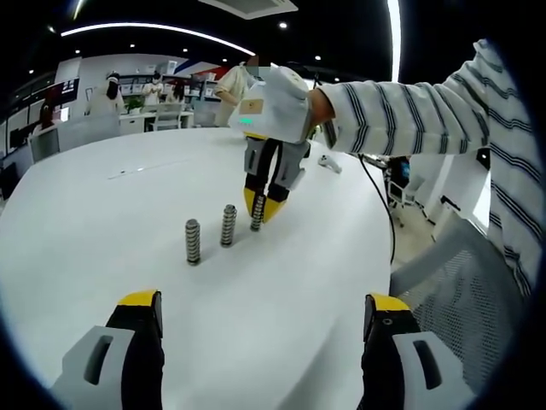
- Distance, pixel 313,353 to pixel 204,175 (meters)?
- About 0.414 m.
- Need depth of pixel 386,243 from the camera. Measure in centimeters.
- About 33.2 cm.
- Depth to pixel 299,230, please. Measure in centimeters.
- About 30.4 cm.
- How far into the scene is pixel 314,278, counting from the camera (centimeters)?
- About 21.8 cm.
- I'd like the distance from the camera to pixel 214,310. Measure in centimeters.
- About 15.2 cm.
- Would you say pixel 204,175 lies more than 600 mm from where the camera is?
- No.
